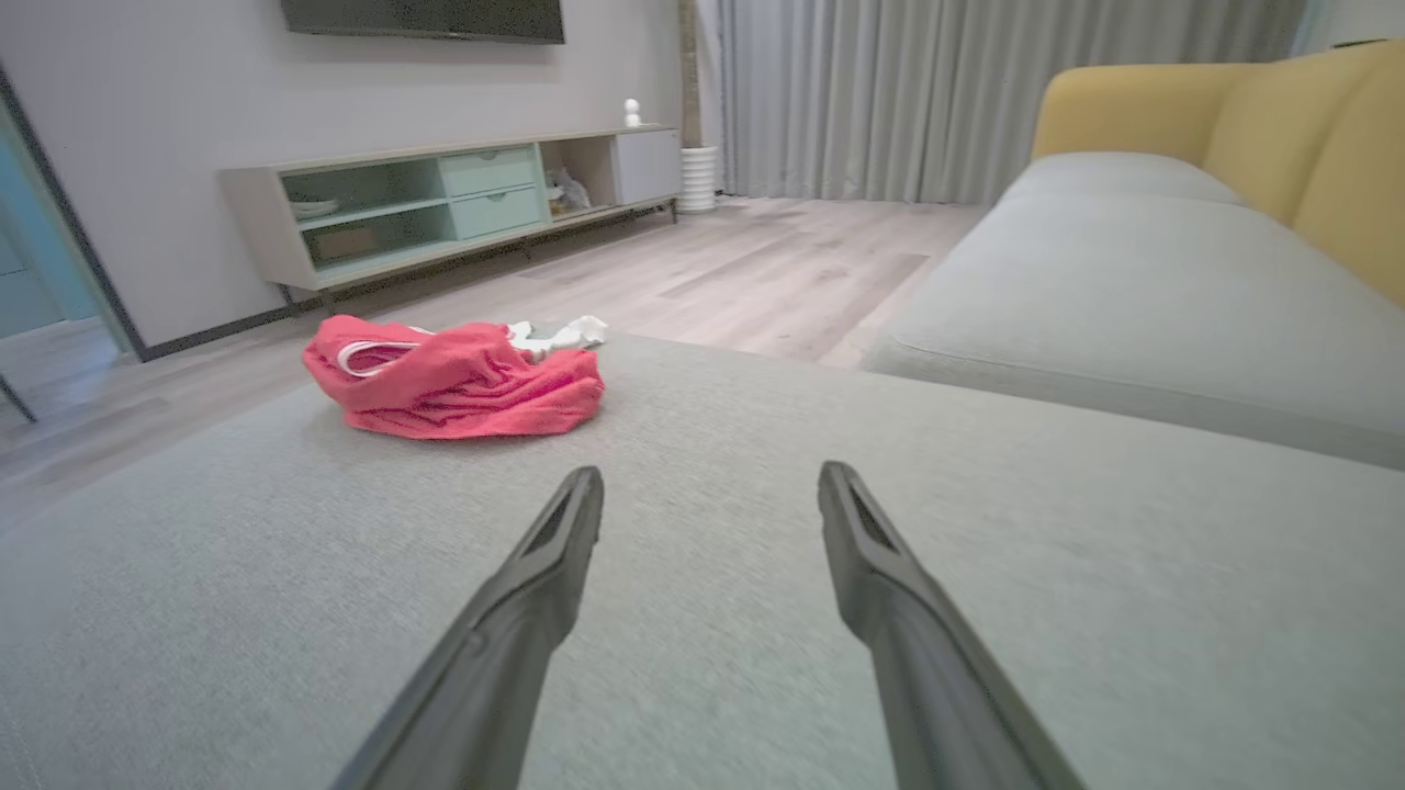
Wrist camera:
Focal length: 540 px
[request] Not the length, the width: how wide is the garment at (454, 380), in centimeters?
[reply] 7.3
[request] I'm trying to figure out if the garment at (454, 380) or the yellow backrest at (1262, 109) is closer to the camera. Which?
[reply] garment
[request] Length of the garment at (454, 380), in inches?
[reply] 7.8
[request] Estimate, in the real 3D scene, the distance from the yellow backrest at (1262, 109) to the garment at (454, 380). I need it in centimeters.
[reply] 217.3
